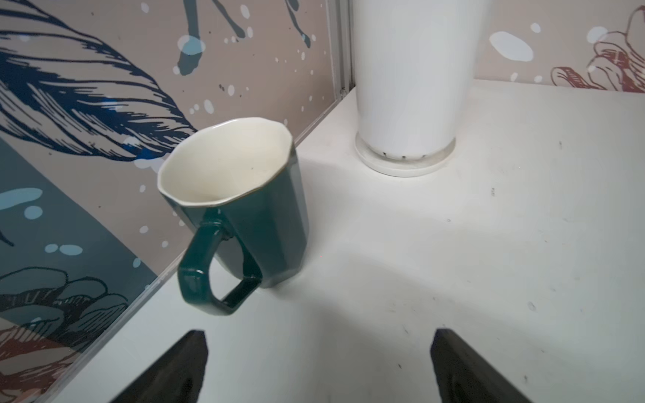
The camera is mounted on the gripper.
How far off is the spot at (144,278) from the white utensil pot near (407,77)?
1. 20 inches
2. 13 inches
2
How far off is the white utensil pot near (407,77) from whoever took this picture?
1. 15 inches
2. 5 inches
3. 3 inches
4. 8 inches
4
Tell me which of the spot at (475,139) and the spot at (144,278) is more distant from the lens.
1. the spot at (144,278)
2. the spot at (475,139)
2
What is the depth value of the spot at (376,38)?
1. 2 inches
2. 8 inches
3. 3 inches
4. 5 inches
2
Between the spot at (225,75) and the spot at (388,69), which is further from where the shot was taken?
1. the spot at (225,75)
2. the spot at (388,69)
1
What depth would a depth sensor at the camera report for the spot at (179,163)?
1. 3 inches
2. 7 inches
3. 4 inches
2
